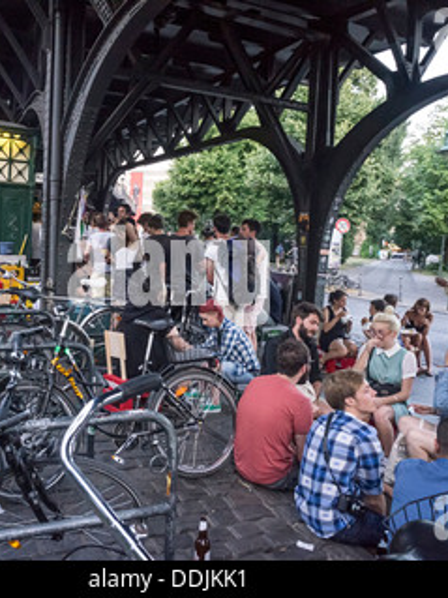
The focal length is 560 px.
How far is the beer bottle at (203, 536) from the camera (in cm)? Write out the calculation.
Opposite edges: (202, 517), (202, 560)
Actual span ~ 21.4 cm
Span in pixels = 560 - 517 = 43 px
Depth = focal length * actual span / span in pixels = 560 * 21.4 / 43 = 278.7 cm
